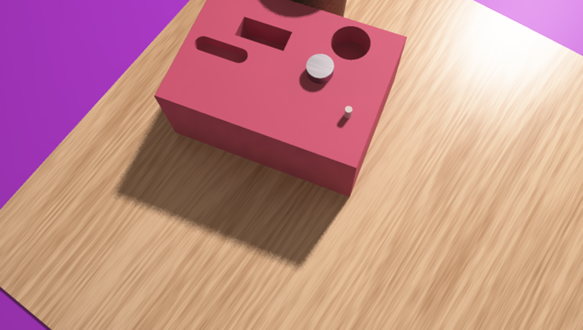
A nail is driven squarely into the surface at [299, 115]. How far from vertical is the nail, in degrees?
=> 0
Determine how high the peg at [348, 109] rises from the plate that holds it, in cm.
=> 0.9
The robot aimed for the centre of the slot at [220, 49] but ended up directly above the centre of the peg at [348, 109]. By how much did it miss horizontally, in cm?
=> 11.3
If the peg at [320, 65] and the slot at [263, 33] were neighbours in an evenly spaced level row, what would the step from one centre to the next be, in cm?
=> 5.6
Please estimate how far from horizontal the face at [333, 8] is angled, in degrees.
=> 87
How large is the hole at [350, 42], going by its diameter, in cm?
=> 3.1
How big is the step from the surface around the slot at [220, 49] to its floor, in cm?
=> 1.0
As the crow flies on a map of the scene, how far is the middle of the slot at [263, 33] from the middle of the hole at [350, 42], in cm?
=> 6.9
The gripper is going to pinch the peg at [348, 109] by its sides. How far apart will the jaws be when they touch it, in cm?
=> 0.5
